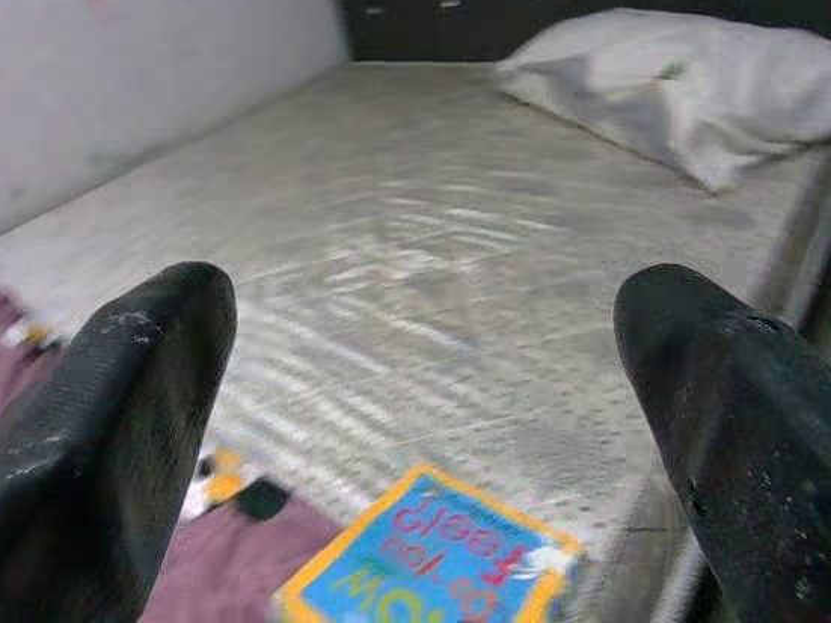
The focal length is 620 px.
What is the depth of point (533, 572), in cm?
43.3
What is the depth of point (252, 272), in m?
0.858
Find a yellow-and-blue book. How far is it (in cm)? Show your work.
Location: (436, 554)
Endpoints: (331, 543), (579, 543)
Apparent size = 579 - 331 = 248 px
Real size ≈ 18.6 cm
Depth = focal length × real size / apparent size = 620 × 18.6 / 248 = 46.5 cm
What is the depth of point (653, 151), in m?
0.896
